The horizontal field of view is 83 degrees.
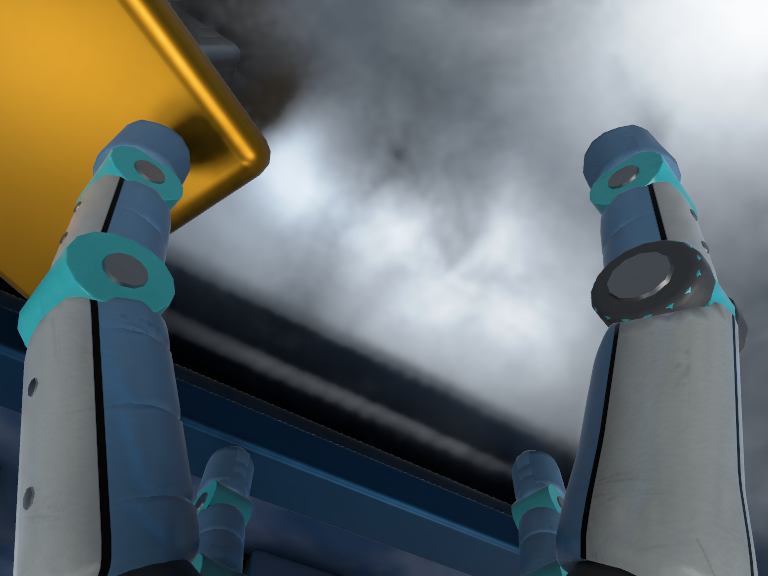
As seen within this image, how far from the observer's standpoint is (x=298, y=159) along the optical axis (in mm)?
172

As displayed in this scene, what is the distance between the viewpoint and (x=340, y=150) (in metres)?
0.170

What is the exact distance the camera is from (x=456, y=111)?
0.533 ft

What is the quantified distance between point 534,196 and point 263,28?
0.119 metres

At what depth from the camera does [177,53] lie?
98 millimetres

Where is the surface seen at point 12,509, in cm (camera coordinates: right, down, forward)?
(-18.0, 10.8, 21.2)

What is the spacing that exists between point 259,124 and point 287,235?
1.80 inches

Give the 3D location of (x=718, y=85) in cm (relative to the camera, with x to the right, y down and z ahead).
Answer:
(12.1, -7.3, 15.7)

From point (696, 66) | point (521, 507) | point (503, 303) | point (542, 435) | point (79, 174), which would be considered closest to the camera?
point (79, 174)

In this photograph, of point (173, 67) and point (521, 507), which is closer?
point (173, 67)

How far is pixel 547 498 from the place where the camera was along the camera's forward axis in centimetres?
12.7

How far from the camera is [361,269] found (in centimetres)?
19.6

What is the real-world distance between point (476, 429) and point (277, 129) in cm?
18.6

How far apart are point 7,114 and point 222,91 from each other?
0.166 ft

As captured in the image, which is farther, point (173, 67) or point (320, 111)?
point (320, 111)

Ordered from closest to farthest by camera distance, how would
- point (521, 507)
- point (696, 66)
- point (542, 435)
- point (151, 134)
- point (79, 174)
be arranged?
point (151, 134) < point (79, 174) < point (521, 507) < point (696, 66) < point (542, 435)

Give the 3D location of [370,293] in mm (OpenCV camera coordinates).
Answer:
(-6, 3, 202)

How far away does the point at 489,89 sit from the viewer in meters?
0.159

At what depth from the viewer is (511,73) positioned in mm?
156

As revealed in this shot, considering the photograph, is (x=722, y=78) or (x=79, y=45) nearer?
(x=79, y=45)

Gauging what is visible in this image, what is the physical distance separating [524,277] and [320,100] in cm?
11.4

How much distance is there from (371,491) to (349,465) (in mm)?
13

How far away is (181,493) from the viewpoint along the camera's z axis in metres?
0.048
